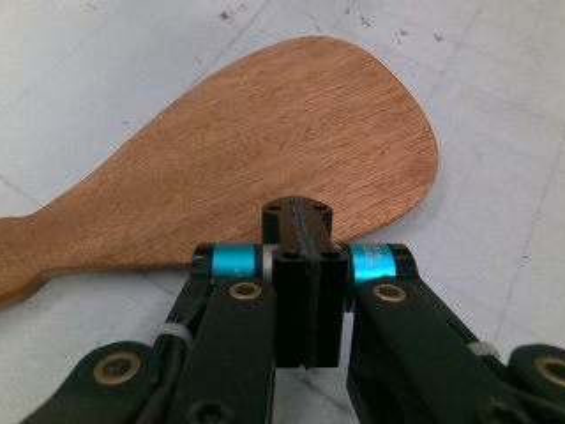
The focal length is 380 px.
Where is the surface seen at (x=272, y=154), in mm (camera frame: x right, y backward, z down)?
(-3, -113, -17)

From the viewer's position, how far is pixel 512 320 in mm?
114

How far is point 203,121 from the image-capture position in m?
0.120

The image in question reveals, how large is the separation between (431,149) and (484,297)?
0.157ft

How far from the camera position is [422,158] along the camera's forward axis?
0.125 m

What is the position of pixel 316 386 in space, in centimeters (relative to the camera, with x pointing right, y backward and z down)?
(0.9, -10.1, 4.6)

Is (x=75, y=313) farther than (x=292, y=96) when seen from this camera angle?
No

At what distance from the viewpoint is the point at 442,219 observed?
12.6 cm

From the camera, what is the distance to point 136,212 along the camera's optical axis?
103mm

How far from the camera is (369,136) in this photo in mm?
127

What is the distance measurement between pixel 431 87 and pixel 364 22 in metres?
0.042

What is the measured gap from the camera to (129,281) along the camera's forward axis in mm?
109

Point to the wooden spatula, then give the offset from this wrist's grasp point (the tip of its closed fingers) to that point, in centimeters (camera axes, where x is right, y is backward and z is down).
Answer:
(235, 177), offset (-1.5, 0.6, -1.7)

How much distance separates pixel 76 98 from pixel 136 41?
35mm

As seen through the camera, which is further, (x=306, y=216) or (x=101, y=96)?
(x=101, y=96)

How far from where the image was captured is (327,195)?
0.109 metres

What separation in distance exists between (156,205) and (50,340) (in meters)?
0.047

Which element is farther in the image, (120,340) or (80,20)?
(80,20)
